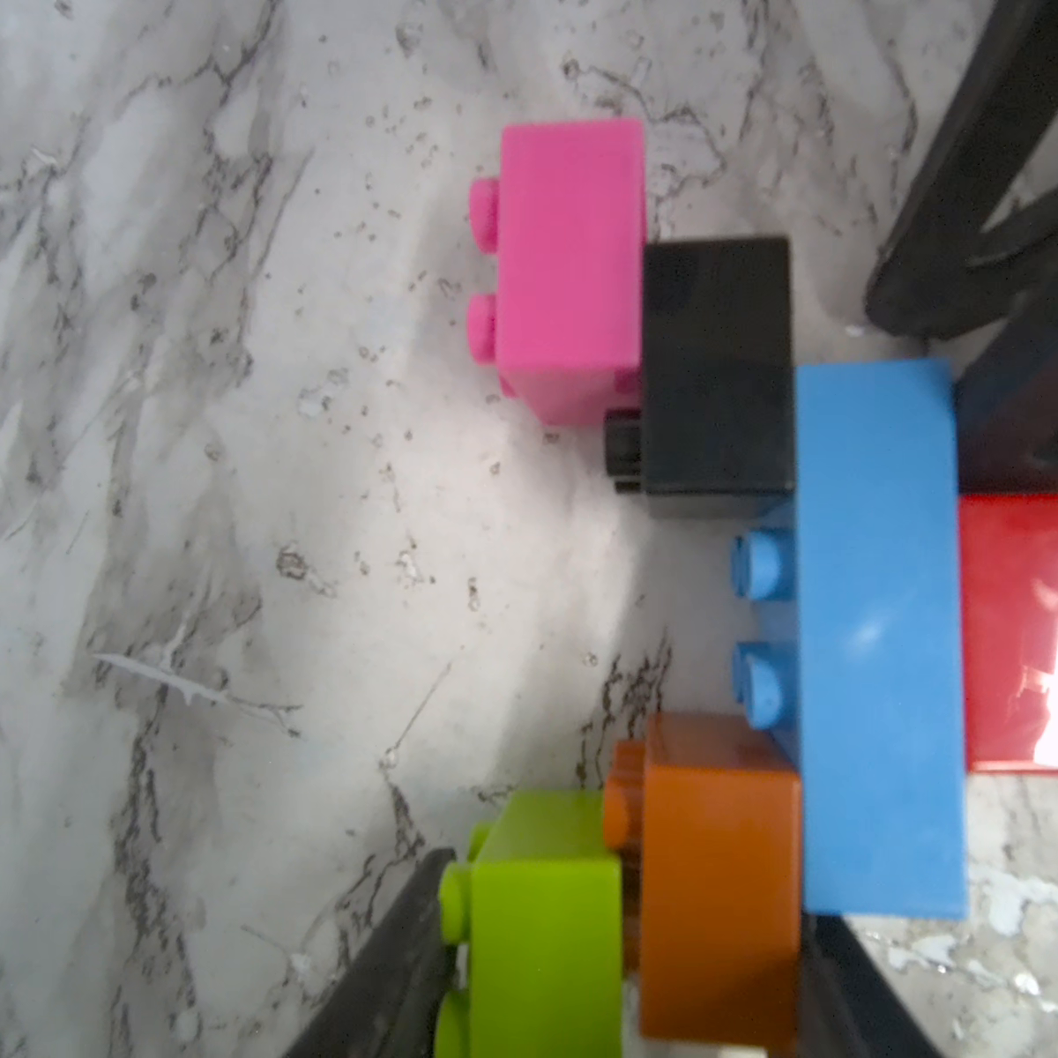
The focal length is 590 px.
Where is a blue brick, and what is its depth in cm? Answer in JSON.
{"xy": [860, 619], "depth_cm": 7.5}
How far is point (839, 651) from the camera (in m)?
0.07
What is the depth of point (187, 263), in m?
0.13
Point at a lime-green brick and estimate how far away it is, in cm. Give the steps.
Pixel: (531, 901)
Edges: (443, 924), (621, 924)
Size in the image = 621 − 443 = 178 px
Physical size ≈ 2.4 cm
Depth = focal length × physical size / size in the image = 590 × 2.4 / 178 = 8.0 cm
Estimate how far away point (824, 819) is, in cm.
7.3
